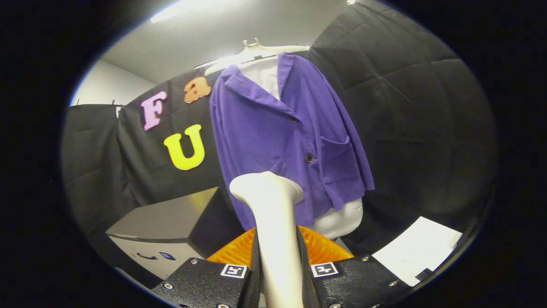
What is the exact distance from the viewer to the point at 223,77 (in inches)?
14.70

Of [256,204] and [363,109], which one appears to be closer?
[256,204]

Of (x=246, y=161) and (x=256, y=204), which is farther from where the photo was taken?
(x=246, y=161)

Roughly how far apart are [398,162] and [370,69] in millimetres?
556

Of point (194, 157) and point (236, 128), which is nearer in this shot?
point (236, 128)

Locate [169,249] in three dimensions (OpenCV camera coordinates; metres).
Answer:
(-0.242, 0.242, 0.208)

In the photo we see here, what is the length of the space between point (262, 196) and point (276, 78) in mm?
390

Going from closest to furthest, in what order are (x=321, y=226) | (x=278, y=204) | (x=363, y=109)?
(x=278, y=204), (x=321, y=226), (x=363, y=109)

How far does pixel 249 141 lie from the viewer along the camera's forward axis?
1.277 feet

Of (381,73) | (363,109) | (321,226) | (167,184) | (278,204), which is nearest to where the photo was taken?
(278,204)

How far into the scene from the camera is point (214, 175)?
944mm

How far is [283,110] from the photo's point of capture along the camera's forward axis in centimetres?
35.8

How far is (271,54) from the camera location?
40.1 centimetres

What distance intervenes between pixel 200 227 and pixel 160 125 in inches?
40.37

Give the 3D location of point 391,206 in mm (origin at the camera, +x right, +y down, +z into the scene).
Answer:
(658, 322, 601)

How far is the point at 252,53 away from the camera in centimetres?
40.0

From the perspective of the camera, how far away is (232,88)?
36.9 centimetres

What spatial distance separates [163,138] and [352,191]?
3.877 feet

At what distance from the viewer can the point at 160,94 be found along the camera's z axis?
0.878 metres

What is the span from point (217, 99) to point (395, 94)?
2.343 ft

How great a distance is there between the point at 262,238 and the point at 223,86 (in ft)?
1.409

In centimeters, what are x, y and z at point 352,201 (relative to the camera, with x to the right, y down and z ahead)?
(23.4, 15.7, 37.8)

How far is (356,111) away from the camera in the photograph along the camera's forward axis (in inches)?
30.52
